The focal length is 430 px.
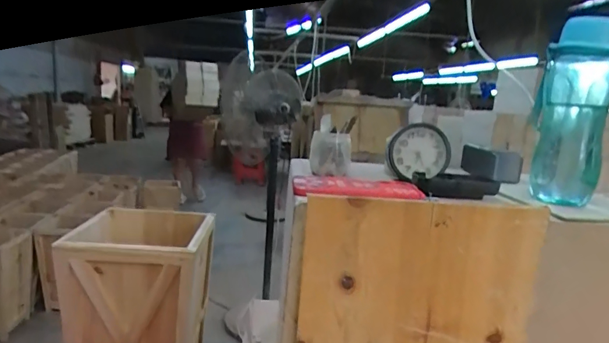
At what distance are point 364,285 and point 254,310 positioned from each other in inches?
27.43

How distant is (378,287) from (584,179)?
314mm

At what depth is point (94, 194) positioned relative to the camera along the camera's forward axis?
8.024 ft

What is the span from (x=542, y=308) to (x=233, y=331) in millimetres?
1709

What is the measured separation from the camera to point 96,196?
2.45 meters

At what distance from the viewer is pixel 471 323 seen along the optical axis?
1.720 ft

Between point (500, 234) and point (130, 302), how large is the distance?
644 millimetres

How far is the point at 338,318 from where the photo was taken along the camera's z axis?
20.19 inches

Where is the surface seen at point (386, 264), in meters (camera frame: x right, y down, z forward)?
(0.096, 0.109, 0.506)

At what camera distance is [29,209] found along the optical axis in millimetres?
2111

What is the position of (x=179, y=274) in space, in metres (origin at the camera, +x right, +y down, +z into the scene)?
(-0.230, 0.190, 0.783)

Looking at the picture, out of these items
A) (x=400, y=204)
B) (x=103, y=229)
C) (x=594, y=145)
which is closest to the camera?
(x=400, y=204)

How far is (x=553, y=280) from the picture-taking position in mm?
539

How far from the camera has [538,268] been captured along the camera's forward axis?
0.53 m

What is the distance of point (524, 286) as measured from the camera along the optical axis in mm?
523

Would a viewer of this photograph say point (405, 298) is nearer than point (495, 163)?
Yes

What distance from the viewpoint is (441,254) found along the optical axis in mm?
506

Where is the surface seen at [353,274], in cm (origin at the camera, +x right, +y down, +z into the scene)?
(5.8, 12.2, 50.6)

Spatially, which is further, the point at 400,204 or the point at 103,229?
the point at 103,229

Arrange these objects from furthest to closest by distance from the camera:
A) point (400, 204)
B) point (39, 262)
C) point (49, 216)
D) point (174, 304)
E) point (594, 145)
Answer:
point (49, 216) > point (39, 262) > point (174, 304) > point (594, 145) > point (400, 204)

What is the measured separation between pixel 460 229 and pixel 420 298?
9.6cm

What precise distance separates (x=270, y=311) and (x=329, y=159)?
626 millimetres

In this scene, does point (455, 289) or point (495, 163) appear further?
point (495, 163)
